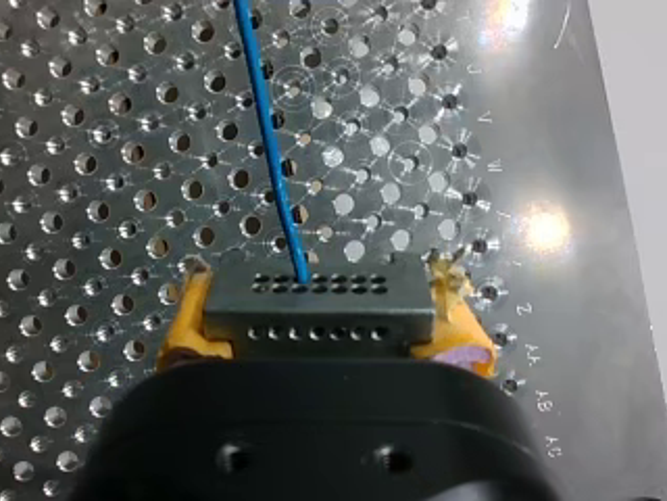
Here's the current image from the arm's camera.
<question>Tell me the distance between the point at [653, 220] and the worktop seen at [34, 209].</question>
<answer>25.7 cm or so.</answer>
<question>What's the depth of the point at [559, 107] in this frame?</question>
<answer>I'd say 25.5 cm.</answer>
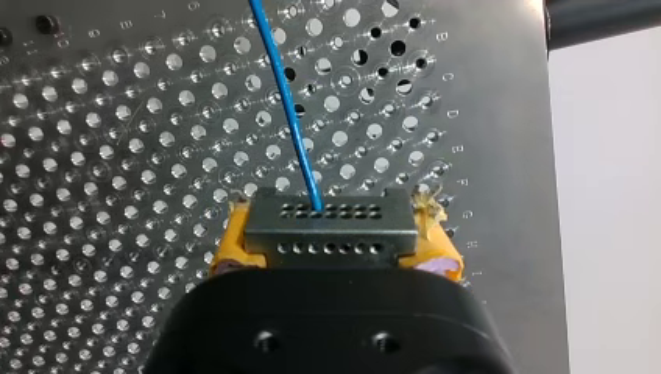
<question>Tell me the distance between the connector seen at [328, 223] and the point at [535, 270].</question>
<answer>20.4 cm or so.</answer>
<question>What's the depth of the connector seen at [328, 223] in this frame?</question>
<answer>I'd say 12.8 cm.</answer>
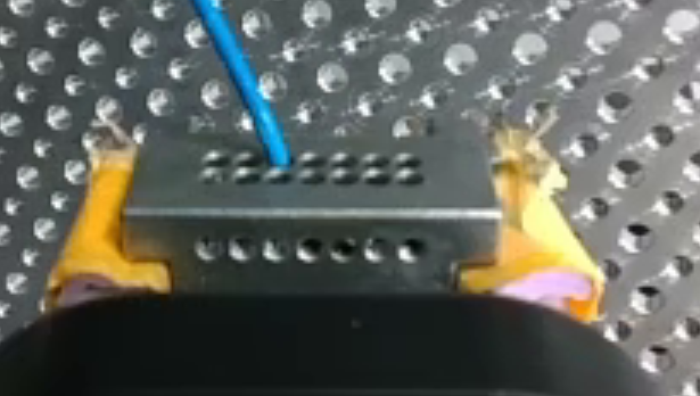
<question>Tell me the distance between the point at [623, 83] and the point at [507, 271].</question>
<answer>17.1 cm or so.</answer>
<question>What's the depth of the connector seen at [312, 209] in this frame?</question>
<answer>I'd say 12.4 cm.</answer>
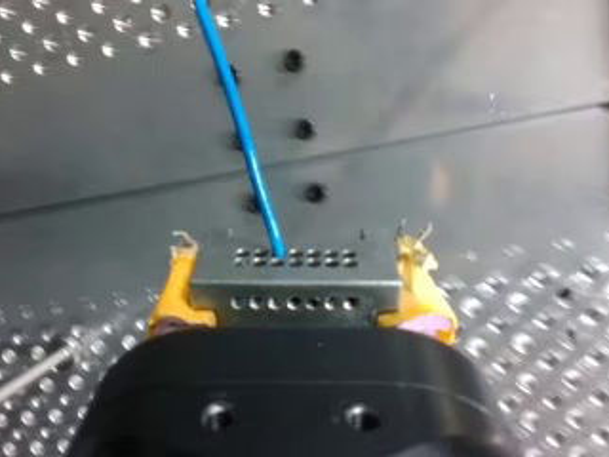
<question>Tell me the distance between the point at [368, 21] and the point at [233, 216].</question>
<answer>11.0 cm or so.</answer>
<question>What's the depth of the connector seen at [295, 296] in this frame?</question>
<answer>I'd say 11.8 cm.</answer>
